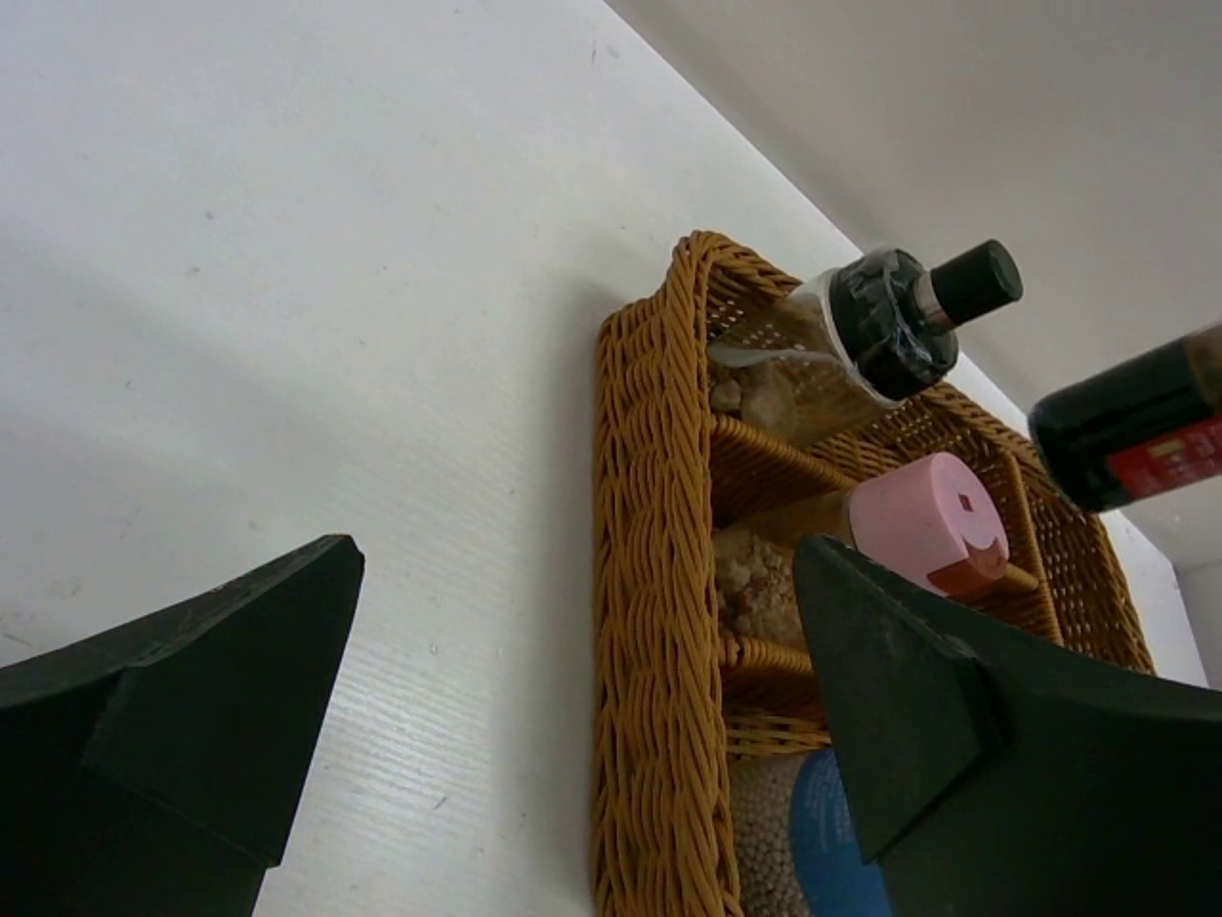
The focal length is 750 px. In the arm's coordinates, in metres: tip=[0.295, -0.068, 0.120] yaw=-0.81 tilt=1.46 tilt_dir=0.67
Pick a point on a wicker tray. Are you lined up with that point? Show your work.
Wicker tray: at (694, 696)
Spot straight below the gripper: (355, 672)
Error right in the picture ≈ 0.079 m
Error up in the picture ≈ -0.007 m
Picture right, in the arm's axes = (cos(yaw), sin(yaw)) = (cos(-0.81), sin(-0.81)) = (0.689, -0.724)
Picture up, in the arm's axes = (-sin(yaw), cos(yaw)) = (0.724, 0.689)
Move = error right · picture right + error up · picture up = 0.079 · (0.689, -0.724) + (-0.007) · (0.724, 0.689) = (0.049, -0.062) m
Target = tip + move = (0.295, -0.068) + (0.049, -0.062) = (0.344, -0.130) m
Distance to move = √(0.049² + (-0.062)²) = 0.079 m
Lined up (within 0.02 m)? 0.079 ≥ 0.02, so no
